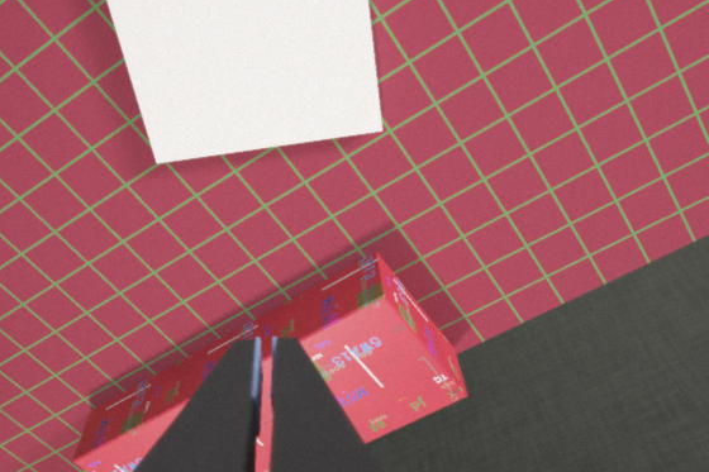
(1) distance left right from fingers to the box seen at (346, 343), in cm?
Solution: Right by 2.7 cm.
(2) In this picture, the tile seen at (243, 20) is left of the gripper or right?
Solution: Left.
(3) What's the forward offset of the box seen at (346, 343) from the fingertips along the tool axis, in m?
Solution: 0.085 m.
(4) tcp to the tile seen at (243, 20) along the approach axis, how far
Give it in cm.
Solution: 10.5 cm.
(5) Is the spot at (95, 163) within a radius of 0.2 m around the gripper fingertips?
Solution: Yes.
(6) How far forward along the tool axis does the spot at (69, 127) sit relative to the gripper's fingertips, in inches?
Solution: 4.5 in.
